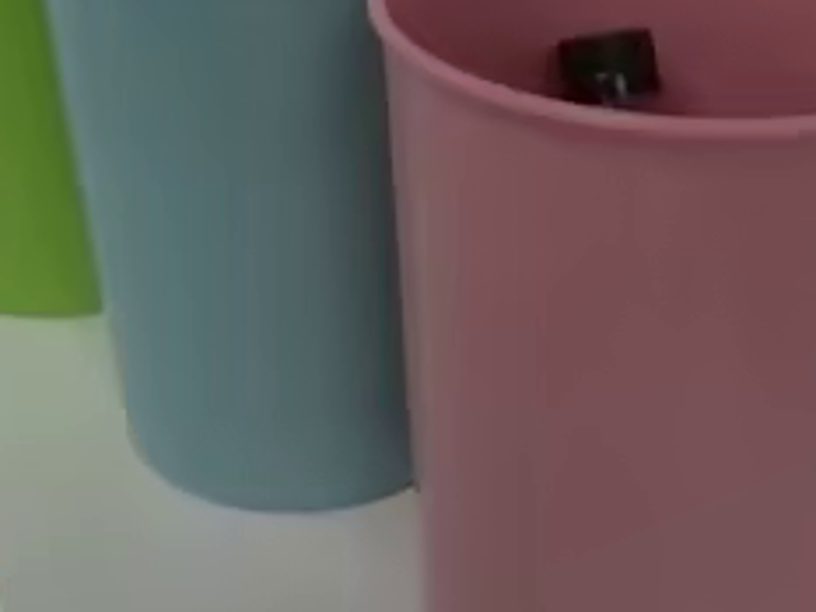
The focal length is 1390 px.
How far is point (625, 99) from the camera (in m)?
0.442
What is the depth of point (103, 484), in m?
0.524
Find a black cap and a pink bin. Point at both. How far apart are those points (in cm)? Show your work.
Black cap: at (604, 64), depth: about 43.8 cm
Pink bin: at (660, 445), depth: about 34.3 cm
Difference in the image plane: about 10.4 cm
Depth difference = 43.8 - 34.3 = 9.5 cm
Distance = sqrt(difference in the image plane^2 + depth difference^2) = sqrt(10.4^2 + 9.5^2) = 14.1 cm
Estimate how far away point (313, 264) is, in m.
0.455
